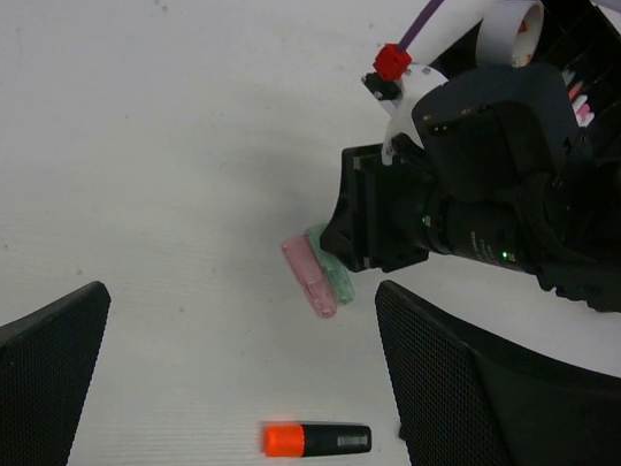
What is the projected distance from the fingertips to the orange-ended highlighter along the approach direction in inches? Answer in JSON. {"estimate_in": 1.9}
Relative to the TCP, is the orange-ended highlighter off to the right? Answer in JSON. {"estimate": true}
